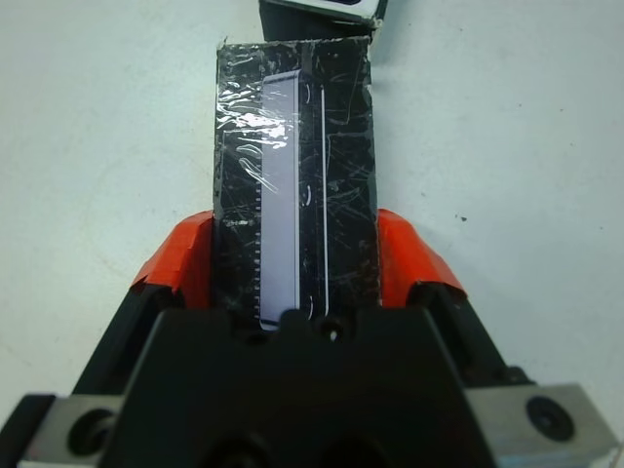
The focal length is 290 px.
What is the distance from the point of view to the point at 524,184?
11.6 centimetres

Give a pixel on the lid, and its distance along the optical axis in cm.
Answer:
[292, 176], 10.3 cm

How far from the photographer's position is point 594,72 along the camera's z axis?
121mm

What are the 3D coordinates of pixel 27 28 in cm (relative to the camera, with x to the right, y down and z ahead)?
(-13.4, -11.0, 14.0)

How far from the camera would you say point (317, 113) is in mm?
105

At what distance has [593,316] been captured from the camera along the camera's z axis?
4.23 inches

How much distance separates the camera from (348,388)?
0.047 meters

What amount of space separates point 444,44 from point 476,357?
0.132 metres

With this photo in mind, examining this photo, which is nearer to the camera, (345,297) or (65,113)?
(345,297)

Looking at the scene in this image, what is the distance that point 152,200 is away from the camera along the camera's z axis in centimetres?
12.4

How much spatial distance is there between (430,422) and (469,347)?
0.028 m

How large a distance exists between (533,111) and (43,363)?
0.226 meters

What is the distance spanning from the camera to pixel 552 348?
0.107m

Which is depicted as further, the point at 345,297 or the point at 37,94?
the point at 37,94

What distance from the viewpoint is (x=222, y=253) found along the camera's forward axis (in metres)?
0.103

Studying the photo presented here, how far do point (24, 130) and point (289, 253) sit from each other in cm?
13.9

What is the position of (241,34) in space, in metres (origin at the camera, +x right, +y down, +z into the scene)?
(-0.024, -0.096, 0.133)
